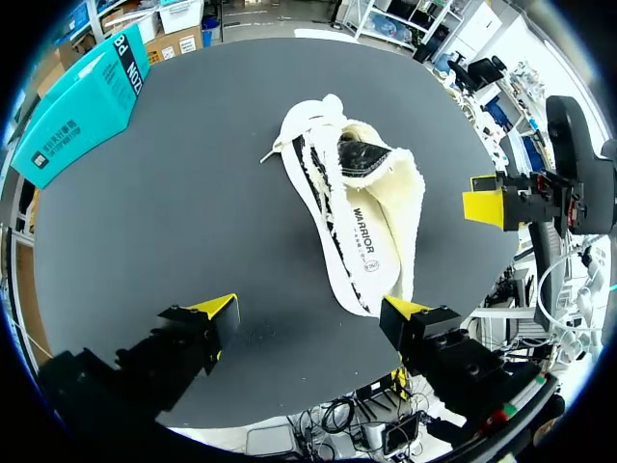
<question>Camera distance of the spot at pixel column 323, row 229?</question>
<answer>21.0 cm.</answer>
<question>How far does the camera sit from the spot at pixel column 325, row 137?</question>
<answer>16.1 cm.</answer>
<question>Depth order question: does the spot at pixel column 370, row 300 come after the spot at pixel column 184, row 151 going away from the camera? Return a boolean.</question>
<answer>False</answer>
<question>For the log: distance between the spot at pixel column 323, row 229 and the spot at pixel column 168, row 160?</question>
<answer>22.0 cm.</answer>
